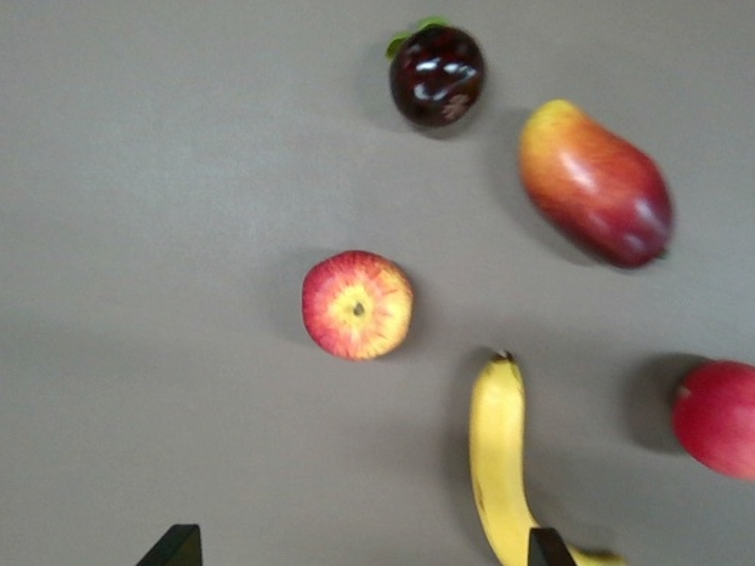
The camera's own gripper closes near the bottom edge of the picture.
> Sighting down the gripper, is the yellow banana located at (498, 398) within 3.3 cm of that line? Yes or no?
No
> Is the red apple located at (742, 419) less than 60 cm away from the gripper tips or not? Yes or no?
Yes
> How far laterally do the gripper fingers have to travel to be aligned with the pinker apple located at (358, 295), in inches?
Left by 0.6 in
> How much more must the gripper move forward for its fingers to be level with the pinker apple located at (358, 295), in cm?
Around 18.4 cm
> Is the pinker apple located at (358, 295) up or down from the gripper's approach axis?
Up
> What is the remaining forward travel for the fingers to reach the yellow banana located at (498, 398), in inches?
Around 8.4 in
